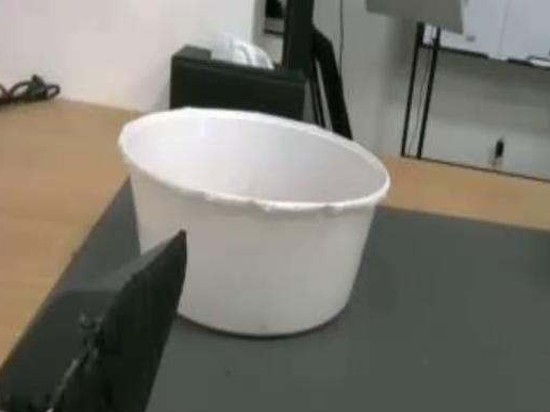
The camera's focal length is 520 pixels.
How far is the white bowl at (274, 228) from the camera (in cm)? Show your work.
True span ≈ 17.9 cm
Edge pixels: (134, 202), (364, 245)
Span in pixels = sqrt((364 - 134)^2 + (245 - 202)^2) = 234 px
Distance = focal length * true span / span in pixels = 520 * 17.9 / 234 = 39.8 cm
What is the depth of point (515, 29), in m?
3.001
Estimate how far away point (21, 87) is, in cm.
83.6
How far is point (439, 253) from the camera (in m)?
0.602
